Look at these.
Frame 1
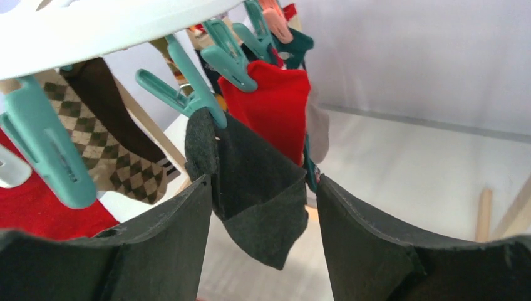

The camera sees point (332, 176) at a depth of 56.2 cm.
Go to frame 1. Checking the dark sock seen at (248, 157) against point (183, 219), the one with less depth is point (183, 219).
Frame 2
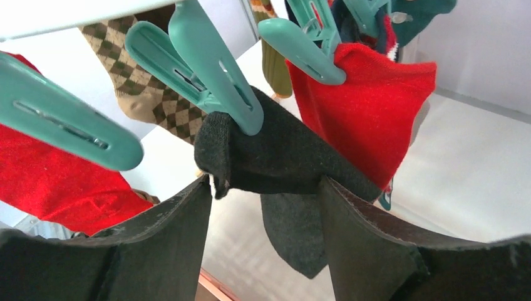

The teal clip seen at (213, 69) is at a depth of 9.4 cm.
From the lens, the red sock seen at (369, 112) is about 13.9 cm away.
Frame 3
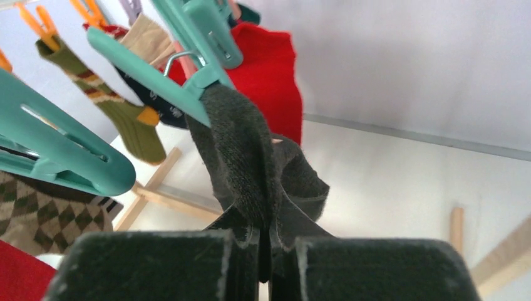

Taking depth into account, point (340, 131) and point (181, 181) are 36.8 cm apart.
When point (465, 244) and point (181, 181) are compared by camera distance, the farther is point (181, 181).
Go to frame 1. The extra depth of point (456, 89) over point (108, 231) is 42.9 cm.
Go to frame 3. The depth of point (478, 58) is 38.6 cm.
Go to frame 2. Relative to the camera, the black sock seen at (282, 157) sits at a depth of 12.9 cm.
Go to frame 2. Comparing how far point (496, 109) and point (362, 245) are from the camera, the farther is point (496, 109).
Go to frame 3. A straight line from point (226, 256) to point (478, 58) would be 49.2 cm long.
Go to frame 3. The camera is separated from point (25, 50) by 63.0 cm.
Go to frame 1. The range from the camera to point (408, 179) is 50.5 cm.
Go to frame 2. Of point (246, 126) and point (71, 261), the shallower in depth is point (71, 261).
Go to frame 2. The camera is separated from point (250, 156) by 12.3 cm.
